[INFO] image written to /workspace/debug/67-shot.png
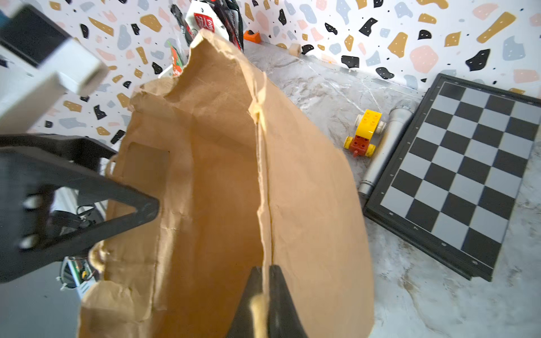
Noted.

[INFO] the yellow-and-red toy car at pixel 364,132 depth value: 38.9 centimeters
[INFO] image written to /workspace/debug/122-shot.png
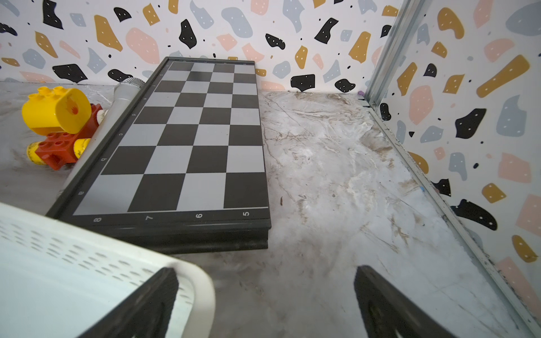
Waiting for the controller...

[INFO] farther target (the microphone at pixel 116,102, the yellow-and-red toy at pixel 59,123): the microphone
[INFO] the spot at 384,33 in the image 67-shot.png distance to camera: 45.1 centimeters
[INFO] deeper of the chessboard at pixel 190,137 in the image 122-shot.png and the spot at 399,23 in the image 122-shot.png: the spot at 399,23 in the image 122-shot.png
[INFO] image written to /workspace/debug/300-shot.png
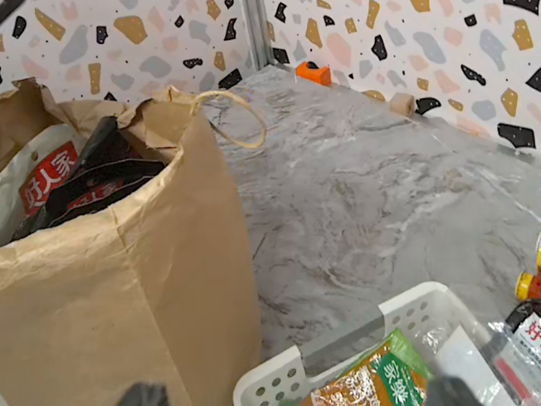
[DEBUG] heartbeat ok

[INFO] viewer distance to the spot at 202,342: 44.0 centimeters
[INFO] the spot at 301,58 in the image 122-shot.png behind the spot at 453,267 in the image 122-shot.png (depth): 21.3 centimeters
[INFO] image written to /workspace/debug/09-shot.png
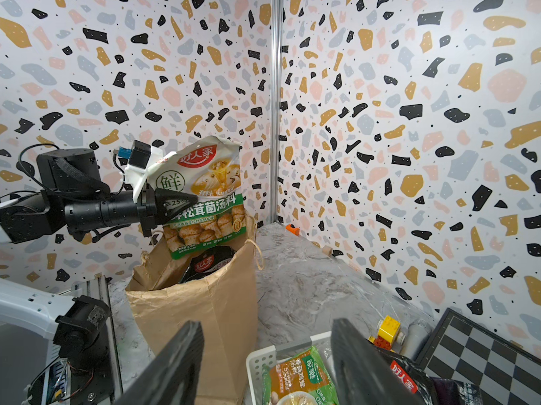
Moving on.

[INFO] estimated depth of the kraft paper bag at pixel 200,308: 35.6 centimeters
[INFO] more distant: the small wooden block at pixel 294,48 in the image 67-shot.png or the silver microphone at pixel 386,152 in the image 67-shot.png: the small wooden block
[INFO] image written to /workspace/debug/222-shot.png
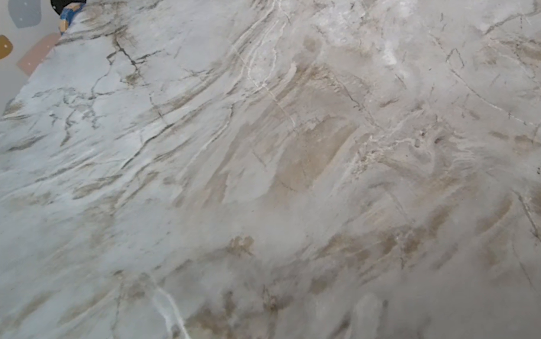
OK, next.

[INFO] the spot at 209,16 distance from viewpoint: 31.9 centimeters
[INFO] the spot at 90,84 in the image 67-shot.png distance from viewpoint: 14.7 centimeters
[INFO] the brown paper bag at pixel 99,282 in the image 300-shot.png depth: 36.2 centimeters
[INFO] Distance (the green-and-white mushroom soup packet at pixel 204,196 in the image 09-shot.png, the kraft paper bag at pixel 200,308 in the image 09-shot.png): 18.6 centimeters
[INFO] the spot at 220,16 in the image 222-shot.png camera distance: 31.7 centimeters
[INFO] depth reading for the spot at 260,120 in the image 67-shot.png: 10.4 centimeters
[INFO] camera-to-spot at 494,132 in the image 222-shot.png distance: 19.8 centimeters
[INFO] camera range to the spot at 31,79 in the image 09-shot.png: 54.3 centimeters
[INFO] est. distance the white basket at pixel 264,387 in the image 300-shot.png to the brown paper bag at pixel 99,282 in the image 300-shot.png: 19.3 centimeters
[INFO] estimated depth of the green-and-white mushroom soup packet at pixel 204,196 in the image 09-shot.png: 43.9 centimeters
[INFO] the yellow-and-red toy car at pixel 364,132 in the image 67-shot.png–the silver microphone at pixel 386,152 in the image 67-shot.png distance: 5.8 centimeters
